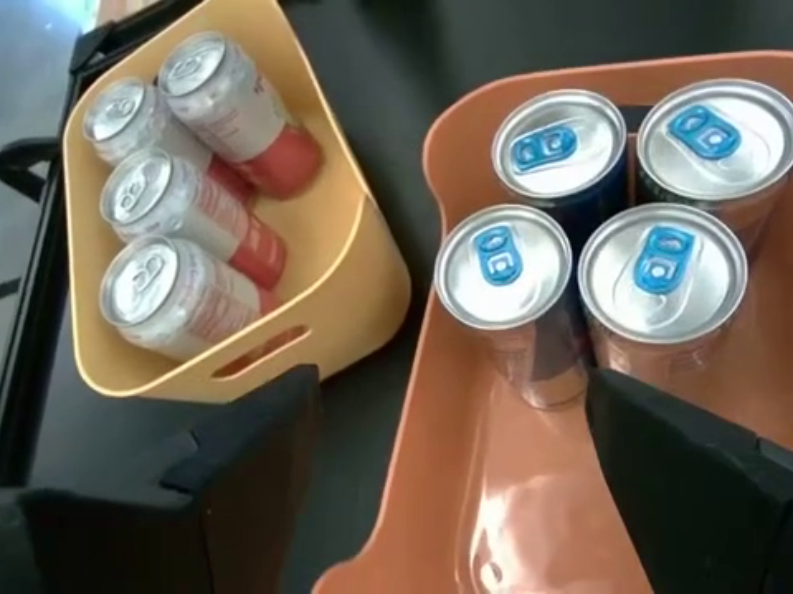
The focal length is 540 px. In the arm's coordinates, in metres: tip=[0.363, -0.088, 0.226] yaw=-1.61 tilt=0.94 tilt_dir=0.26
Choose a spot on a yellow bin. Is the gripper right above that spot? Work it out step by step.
Yellow bin: pixel (354, 281)
Going straight down, the gripper lands at: (577, 526)
Offset right in the image: about -0.080 m
Offset up in the image: about 0.108 m
Image right, in the arm's axes = (cos(yaw), sin(yaw)) = (cos(-1.61), sin(-1.61)) = (-0.039, -0.999)
Image up, in the arm's axes = (-sin(yaw), cos(yaw)) = (0.999, -0.039)
Move = offset right * image right + offset up * image up = -0.080 * (-0.039, -0.999) + 0.108 * (0.999, -0.039) = (0.111, 0.076) m
New position = tip + move = (0.363, -0.088) + (0.111, 0.076) = (0.474, -0.012) m
Length of the move = sqrt(0.111^2 + 0.076^2) = 0.135 m
Lined up (within 0.02 m)? 0.135 >= 0.02, so no
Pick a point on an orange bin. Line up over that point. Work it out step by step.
Orange bin: pixel (451, 431)
Going straight down, the gripper lands at: (577, 526)
Offset right in the image: about -0.055 m
Offset up in the image: about 0.047 m
Image right, in the arm's axes = (cos(yaw), sin(yaw)) = (cos(-1.61), sin(-1.61)) = (-0.039, -0.999)
Image up, in the arm's axes = (-sin(yaw), cos(yaw)) = (0.999, -0.039)
Move = offset right * image right + offset up * image up = -0.055 * (-0.039, -0.999) + 0.047 * (0.999, -0.039) = (0.049, 0.053) m
New position = tip + move = (0.363, -0.088) + (0.049, 0.053) = (0.412, -0.035) m
Length of the move = sqrt(0.049^2 + 0.053^2) = 0.072 m
Lined up before moving (within 0.02 m)? 0.072 >= 0.02, so no
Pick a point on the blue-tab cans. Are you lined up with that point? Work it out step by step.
Blue-tab cans: pixel (650, 273)
Going straight down, the gripper lands at: (577, 526)
Offset right in the image: about 0.049 m
Offset up in the image: about 0.059 m
Image right, in the arm's axes = (cos(yaw), sin(yaw)) = (cos(-1.61), sin(-1.61)) = (-0.039, -0.999)
Image up, in the arm's axes = (-sin(yaw), cos(yaw)) = (0.999, -0.039)
Move = offset right * image right + offset up * image up = 0.049 * (-0.039, -0.999) + 0.059 * (0.999, -0.039) = (0.057, -0.051) m
New position = tip + move = (0.363, -0.088) + (0.057, -0.051) = (0.420, -0.139) m
Length of the move = sqrt(0.057^2 + (-0.051)^2) = 0.076 m
Lined up (within 0.02 m)? 0.076 >= 0.02, so no
